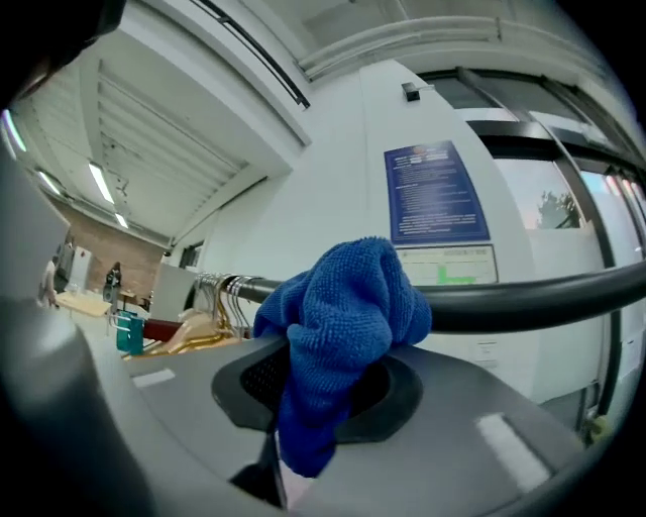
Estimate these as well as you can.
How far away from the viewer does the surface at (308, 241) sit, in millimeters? 661mm
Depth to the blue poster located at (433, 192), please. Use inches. 16.4in
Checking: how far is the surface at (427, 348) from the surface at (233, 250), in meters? 1.234m
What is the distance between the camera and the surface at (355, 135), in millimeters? 735mm
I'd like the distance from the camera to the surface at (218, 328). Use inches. 6.2in
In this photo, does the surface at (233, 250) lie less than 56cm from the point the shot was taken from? no
